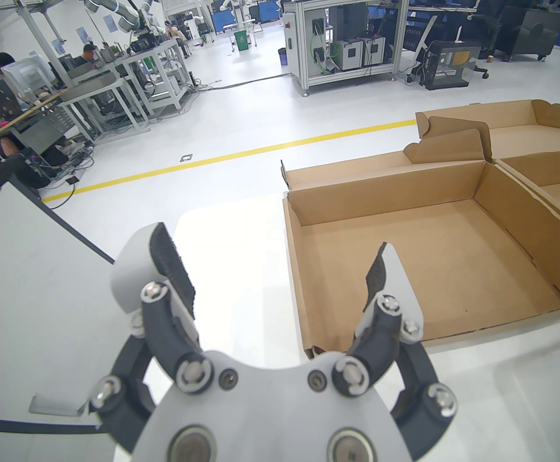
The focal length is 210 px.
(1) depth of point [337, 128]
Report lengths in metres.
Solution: 1.967 meters
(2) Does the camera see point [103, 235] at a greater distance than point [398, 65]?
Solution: nope
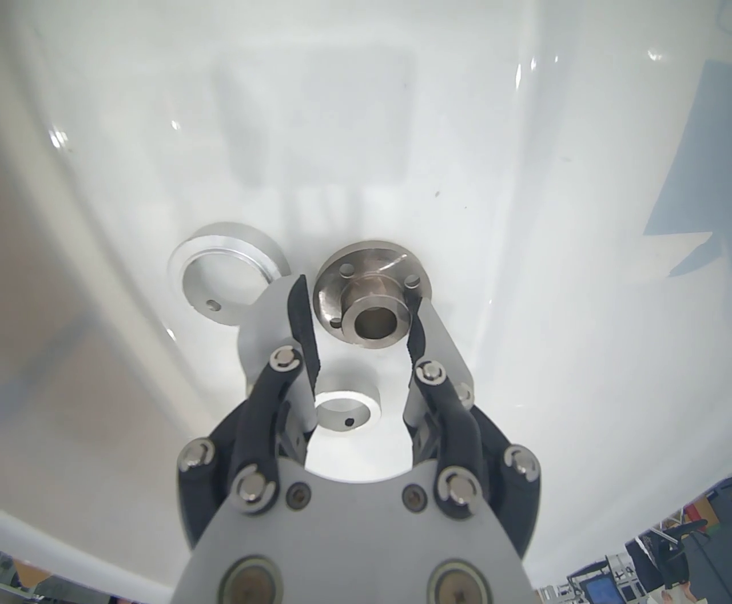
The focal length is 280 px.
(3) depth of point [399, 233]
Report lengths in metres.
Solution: 0.118 meters
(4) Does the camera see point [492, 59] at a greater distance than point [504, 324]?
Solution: nope
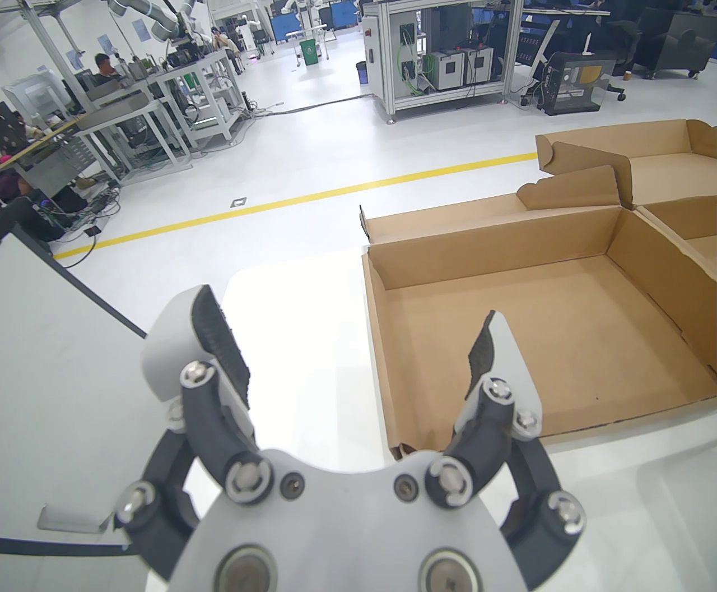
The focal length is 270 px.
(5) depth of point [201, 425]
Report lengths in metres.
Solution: 0.071 meters
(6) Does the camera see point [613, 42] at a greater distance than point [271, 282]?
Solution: yep
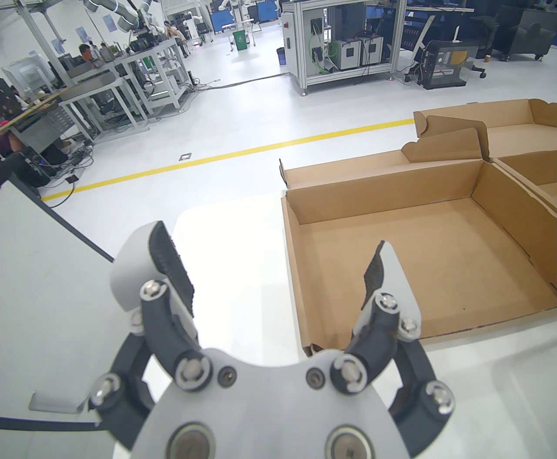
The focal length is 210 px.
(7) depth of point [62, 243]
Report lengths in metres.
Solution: 0.418 meters
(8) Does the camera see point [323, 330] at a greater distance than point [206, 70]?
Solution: nope
